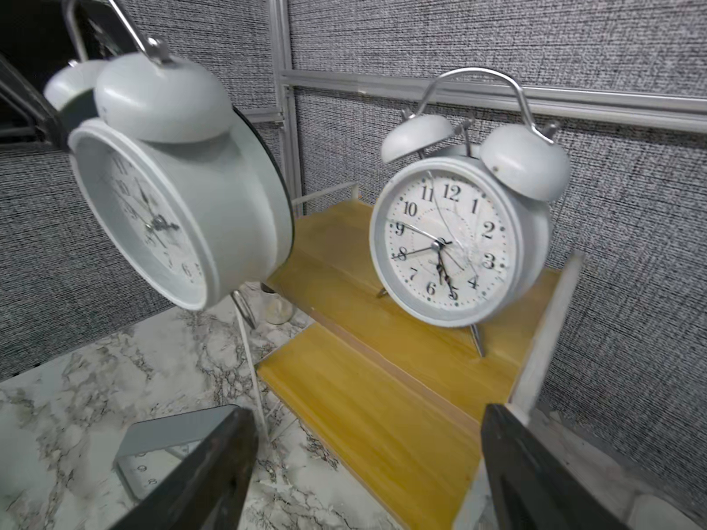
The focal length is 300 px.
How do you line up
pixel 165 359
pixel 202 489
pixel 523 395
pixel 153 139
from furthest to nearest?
pixel 165 359 → pixel 523 395 → pixel 153 139 → pixel 202 489

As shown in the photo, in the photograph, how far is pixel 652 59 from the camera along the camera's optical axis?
0.312 metres

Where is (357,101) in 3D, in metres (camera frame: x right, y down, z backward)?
(0.010, -0.352, -0.677)

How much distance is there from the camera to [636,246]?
37.7 centimetres

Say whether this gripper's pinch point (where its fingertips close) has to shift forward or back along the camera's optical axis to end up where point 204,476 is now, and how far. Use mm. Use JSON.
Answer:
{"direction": "back", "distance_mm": 25}

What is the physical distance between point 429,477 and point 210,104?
35.2 centimetres

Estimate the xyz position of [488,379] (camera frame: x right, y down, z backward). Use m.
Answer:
(0.088, 0.069, -0.189)

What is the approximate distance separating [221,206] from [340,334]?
133mm

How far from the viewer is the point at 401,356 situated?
8.22 inches

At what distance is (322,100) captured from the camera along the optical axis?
2.475 feet

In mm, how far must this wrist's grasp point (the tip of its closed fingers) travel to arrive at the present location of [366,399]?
307

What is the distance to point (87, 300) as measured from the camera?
716 millimetres

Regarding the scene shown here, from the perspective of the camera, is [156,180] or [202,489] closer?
[202,489]

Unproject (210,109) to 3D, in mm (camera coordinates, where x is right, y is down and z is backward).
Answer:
(-62, -63, -131)

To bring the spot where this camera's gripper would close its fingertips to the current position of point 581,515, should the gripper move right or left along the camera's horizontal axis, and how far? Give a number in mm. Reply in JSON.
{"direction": "right", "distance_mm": 38}

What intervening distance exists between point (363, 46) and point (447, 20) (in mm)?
200

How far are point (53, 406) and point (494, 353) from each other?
2.444 feet

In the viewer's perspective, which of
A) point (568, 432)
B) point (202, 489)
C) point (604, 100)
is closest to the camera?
point (202, 489)

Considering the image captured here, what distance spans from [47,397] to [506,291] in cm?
79.6

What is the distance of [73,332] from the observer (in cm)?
72.3

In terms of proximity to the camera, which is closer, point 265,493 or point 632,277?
point 632,277

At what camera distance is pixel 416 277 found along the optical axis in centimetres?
19.5

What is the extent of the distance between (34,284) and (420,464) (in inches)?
32.02

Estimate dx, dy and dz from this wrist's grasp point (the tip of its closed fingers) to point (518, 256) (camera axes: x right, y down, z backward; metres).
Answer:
(0.076, -0.052, -0.045)

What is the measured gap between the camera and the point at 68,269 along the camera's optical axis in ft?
2.206

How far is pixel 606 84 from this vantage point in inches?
13.83
